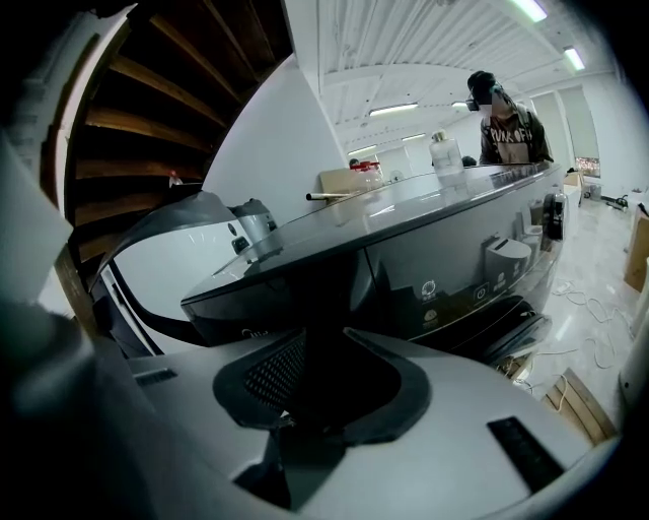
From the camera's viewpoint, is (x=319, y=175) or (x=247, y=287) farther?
(x=319, y=175)

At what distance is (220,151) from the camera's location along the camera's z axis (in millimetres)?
1163

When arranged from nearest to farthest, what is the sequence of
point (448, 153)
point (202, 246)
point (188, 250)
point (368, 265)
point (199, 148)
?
point (368, 265), point (448, 153), point (188, 250), point (202, 246), point (199, 148)

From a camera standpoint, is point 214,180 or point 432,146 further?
point 214,180

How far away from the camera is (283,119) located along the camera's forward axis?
1.145 m

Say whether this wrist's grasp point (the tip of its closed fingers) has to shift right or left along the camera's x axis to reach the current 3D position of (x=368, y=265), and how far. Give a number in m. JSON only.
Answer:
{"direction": "right", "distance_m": 0.037}

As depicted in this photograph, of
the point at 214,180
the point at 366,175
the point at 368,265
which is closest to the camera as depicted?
the point at 368,265

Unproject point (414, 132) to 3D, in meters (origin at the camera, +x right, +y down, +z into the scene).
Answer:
(2.840, -3.883, 3.640)

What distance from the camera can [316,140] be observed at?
1.271 m

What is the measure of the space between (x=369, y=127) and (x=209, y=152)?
13.538 feet

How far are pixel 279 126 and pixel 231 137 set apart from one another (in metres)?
0.482

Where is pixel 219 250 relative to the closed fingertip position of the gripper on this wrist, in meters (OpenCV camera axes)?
(-0.291, -0.066, 0.276)

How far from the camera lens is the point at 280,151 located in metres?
1.264

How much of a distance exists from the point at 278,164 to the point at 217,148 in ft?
2.127

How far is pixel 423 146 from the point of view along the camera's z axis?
385.5 centimetres

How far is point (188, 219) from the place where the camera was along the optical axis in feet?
1.022

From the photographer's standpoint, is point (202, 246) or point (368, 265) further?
point (202, 246)

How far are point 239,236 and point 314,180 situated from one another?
111.2 centimetres

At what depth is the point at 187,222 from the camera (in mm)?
306

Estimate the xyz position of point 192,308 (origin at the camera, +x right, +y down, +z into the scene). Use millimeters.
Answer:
(-130, 52, 117)

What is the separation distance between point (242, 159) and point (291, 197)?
62.1 centimetres

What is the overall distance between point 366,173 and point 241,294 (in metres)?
0.944

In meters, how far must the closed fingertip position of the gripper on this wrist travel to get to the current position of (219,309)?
0.085

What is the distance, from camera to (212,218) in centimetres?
40.2

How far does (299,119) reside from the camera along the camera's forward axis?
1.169 meters

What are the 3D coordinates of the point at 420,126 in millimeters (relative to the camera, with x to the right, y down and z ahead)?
(2786, -3745, 3207)
